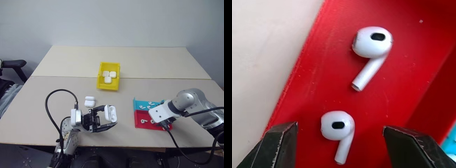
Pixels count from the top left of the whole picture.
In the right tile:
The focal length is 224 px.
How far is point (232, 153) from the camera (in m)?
0.122
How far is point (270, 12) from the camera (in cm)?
10.6
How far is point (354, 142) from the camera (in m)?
0.123
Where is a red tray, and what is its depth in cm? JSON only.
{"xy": [441, 56], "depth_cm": 11.7}
